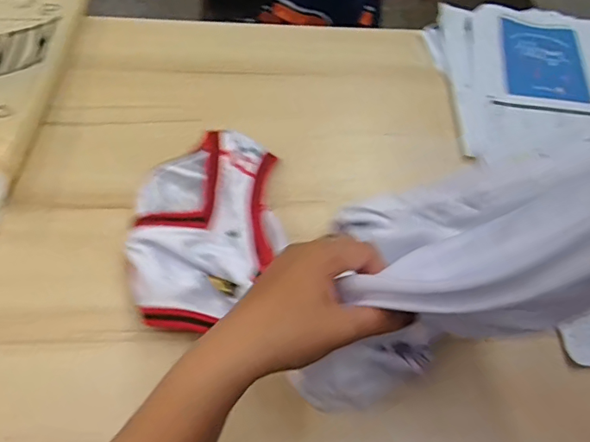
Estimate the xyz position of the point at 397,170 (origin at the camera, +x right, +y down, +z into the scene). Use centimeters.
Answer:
(13.3, -6.6, 63.9)

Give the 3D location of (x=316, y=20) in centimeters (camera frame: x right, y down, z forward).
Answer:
(5.0, -45.2, 110.7)

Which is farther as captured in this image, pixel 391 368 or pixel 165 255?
pixel 165 255

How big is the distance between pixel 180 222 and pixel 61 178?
0.162m

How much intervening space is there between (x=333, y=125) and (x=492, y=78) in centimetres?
23.2

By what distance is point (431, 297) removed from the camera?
0.277m

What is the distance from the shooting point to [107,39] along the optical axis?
0.651 metres

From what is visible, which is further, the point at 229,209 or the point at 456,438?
the point at 229,209

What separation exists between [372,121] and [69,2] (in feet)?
1.438

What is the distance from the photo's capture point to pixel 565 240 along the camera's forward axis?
22.6 cm

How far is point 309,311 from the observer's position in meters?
0.279

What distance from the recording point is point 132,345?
47.7cm

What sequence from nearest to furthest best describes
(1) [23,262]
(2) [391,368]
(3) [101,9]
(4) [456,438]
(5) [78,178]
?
(2) [391,368]
(4) [456,438]
(1) [23,262]
(5) [78,178]
(3) [101,9]

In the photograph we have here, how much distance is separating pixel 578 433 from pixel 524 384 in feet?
0.201

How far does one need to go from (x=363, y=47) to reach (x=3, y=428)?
0.623 metres

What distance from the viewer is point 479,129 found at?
0.632m

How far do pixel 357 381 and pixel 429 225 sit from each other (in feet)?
0.551

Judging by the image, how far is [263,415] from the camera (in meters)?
0.444

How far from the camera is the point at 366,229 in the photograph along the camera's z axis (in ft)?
1.663

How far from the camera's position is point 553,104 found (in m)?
0.667

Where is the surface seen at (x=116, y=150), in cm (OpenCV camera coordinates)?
(-21.7, -8.5, 59.6)

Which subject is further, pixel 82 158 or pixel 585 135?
pixel 585 135

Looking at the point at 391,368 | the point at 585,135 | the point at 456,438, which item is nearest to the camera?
the point at 391,368
